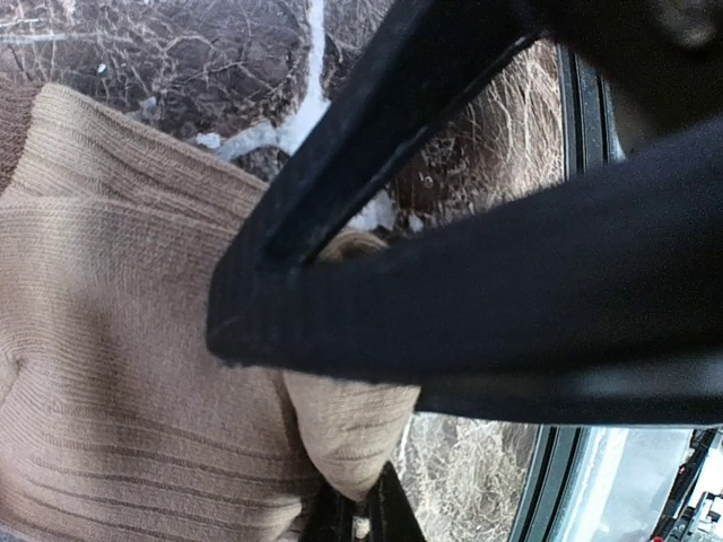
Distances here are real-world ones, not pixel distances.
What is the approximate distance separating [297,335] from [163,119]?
5.7cm

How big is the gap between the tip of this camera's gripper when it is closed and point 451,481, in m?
0.052

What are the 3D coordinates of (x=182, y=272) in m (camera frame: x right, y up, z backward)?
(-0.033, 0.000, -0.070)

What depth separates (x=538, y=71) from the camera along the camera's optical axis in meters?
0.131

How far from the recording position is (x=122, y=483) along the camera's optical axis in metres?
0.065

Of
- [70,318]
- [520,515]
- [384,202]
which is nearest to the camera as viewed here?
[70,318]

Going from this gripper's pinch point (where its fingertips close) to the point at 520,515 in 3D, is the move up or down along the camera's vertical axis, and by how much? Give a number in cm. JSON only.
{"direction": "down", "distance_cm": 6.8}

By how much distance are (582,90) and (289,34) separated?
145mm

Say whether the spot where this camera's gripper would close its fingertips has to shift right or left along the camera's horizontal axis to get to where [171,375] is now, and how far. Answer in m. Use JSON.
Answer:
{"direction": "left", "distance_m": 0.038}

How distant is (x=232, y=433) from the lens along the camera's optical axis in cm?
7.5

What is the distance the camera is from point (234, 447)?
75 mm

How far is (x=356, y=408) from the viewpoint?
0.072 meters

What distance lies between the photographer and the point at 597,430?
0.177m

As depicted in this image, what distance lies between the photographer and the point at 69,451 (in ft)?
0.199

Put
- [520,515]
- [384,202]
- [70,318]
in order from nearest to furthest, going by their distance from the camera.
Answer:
[70,318] → [384,202] → [520,515]

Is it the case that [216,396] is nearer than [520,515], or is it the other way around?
[216,396]

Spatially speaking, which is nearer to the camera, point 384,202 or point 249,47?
point 249,47

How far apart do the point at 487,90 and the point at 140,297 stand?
0.120m

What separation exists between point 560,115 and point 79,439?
0.194m

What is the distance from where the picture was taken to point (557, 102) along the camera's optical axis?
138 mm

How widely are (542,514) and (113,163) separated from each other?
237mm

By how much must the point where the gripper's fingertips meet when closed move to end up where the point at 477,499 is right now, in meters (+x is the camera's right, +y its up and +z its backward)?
(0.048, -0.040, -0.042)

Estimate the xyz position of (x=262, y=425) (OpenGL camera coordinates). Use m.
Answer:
(-0.019, -0.032, -0.077)

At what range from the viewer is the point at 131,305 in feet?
0.217

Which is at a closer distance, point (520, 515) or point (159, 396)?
point (159, 396)

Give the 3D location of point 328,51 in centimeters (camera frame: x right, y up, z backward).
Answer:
(-0.6, 5.6, -8.8)

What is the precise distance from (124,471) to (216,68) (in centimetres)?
9.0
